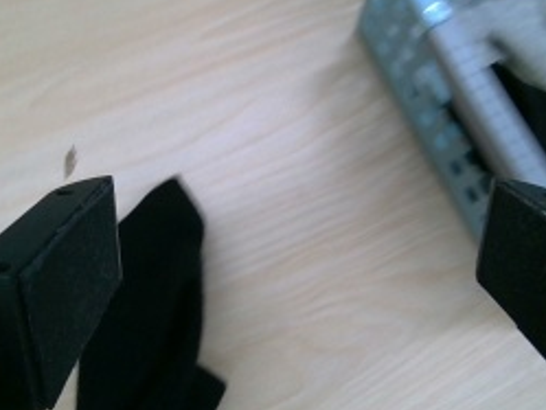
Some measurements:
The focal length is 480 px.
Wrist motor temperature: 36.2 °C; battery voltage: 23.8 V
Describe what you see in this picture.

A black item and part of a grey, perforated container are on a pale wood-grained surface, with dark gripper fingers at the left and right edges.

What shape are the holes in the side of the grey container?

Roughly square

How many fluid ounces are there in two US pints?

Two US pints are 32 US fluid ounces.

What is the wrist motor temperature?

The wrist motor temperature is 36.2 °C.

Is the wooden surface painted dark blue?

No, it's pale, light-coloured wood.

Depth of the point at (145,325) from the viewer?

about 227 mm

